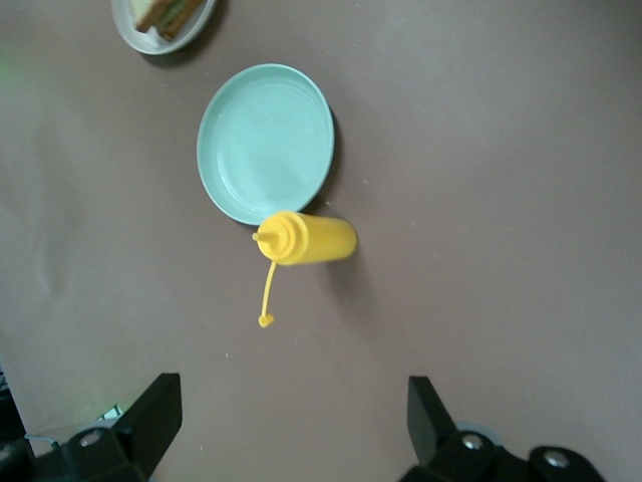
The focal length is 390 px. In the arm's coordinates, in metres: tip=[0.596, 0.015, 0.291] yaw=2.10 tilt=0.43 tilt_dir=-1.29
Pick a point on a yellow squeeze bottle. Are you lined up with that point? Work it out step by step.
Yellow squeeze bottle: at (291, 238)
Going straight down, the gripper lands at: (418, 292)
Gap right in the picture ≈ -0.078 m
Gap up in the picture ≈ 0.062 m
Picture right, in the arm's axes = (cos(yaw), sin(yaw)) = (cos(2.10), sin(2.10)) = (-0.505, 0.863)
Picture up, in the arm's axes = (-sin(yaw), cos(yaw)) = (-0.863, -0.505)
Move = gap right × picture right + gap up × picture up = -0.078 × (-0.505, 0.863) + 0.062 × (-0.863, -0.505) = (-0.014, -0.099) m
Goal = tip + move = (0.596, 0.015) + (-0.014, -0.099) = (0.582, -0.084) m
Length of the move = √((-0.014)² + (-0.099)²) = 0.100 m
Lined up (within 0.02 m)? 0.100 ≥ 0.02, so no
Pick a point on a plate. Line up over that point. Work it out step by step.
Plate: at (266, 133)
Going straight down, the gripper lands at: (418, 292)
Gap right in the picture ≈ -0.190 m
Gap up in the picture ≈ 0.198 m
Picture right, in the arm's axes = (cos(yaw), sin(yaw)) = (cos(2.10), sin(2.10)) = (-0.505, 0.863)
Picture up, in the arm's axes = (-sin(yaw), cos(yaw)) = (-0.863, -0.505)
Move = gap right × picture right + gap up × picture up = -0.190 × (-0.505, 0.863) + 0.198 × (-0.863, -0.505) = (-0.075, -0.264) m
Goal = tip + move = (0.596, 0.015) + (-0.075, -0.264) = (0.521, -0.249) m
Length of the move = √((-0.075)² + (-0.264)²) = 0.274 m
Lined up to begin with (within 0.02 m)? 0.274 ≥ 0.02, so no
